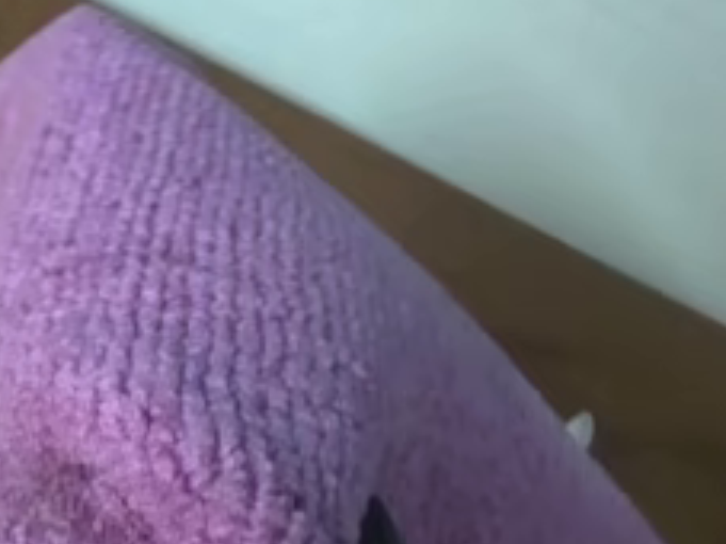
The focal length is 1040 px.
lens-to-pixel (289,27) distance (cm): 61
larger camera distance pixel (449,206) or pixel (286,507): pixel (449,206)
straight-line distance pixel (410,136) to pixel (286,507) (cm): 55
